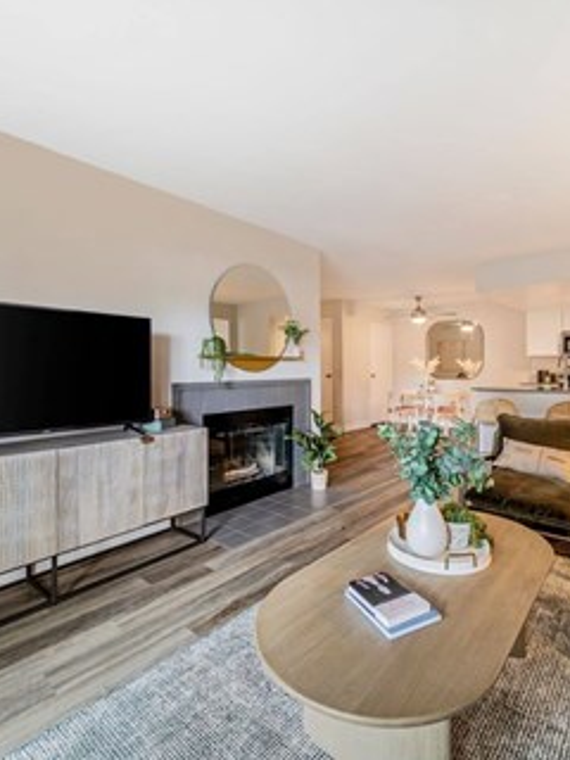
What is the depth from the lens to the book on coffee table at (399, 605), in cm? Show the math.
Edges: (345, 591), (441, 618)
True span across the line of sight ≈ 32.4 cm
Span in pixels = √((441 − 345)² + (618 − 591)²) = 100 px
Focal length ≈ 420 px
Distance from the camera = focal length × true span / span in pixels = 420 × 32.4 / 100 = 136.1 cm
